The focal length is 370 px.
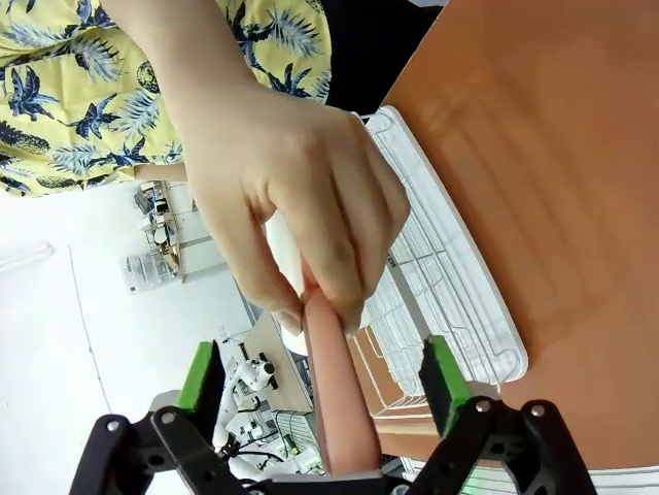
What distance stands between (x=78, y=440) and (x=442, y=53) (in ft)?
16.449

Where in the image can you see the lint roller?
[340,396]

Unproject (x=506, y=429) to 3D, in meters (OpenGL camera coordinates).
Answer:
(0.051, -0.050, -0.092)

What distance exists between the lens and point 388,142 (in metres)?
0.517

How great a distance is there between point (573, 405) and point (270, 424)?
3.457 meters

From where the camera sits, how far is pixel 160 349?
419.9cm

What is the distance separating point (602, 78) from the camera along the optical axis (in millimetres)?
248

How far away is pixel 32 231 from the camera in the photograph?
386.7cm

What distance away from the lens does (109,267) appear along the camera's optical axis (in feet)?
14.015

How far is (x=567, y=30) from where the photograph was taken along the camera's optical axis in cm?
25.8

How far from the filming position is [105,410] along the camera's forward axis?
364.8cm

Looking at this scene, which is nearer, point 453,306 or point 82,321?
point 453,306

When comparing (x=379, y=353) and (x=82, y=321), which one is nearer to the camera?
(x=379, y=353)

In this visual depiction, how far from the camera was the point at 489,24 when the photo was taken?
0.330m

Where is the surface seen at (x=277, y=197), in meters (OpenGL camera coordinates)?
(-0.025, 0.028, -0.177)

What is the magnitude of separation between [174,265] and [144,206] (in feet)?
2.717

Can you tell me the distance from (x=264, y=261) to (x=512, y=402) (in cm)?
43.2

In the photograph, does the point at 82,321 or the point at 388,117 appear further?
the point at 82,321
